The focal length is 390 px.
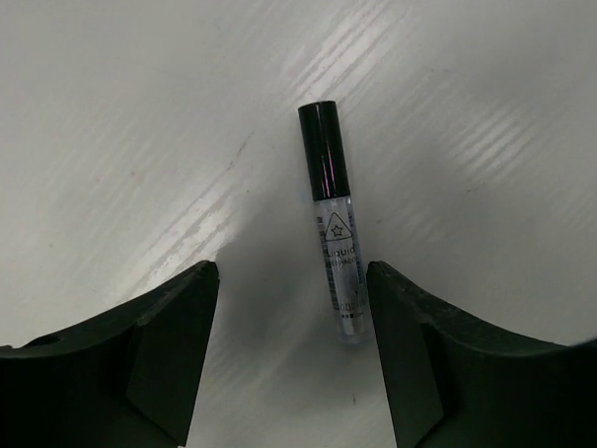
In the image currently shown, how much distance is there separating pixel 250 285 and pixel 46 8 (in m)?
0.127

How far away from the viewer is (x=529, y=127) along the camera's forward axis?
0.138m

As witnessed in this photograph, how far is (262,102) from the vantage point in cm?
14.3

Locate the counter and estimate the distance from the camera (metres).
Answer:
(137,105), 0.146 metres

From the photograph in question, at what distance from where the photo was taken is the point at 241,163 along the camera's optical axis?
147 mm

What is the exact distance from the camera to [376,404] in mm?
156

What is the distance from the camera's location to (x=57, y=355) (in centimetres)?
5.9

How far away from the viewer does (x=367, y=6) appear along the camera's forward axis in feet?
0.448

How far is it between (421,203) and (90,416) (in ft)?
0.396

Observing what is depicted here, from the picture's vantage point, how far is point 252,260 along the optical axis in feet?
0.496

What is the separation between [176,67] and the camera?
14.3 centimetres

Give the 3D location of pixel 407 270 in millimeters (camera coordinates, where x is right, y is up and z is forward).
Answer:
(42, -18, 148)

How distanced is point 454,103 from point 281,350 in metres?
0.116

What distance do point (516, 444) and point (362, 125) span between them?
0.112m

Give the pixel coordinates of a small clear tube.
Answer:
(334, 232)

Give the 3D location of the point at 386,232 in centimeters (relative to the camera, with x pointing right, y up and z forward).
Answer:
(3.3, -0.3, 14.7)
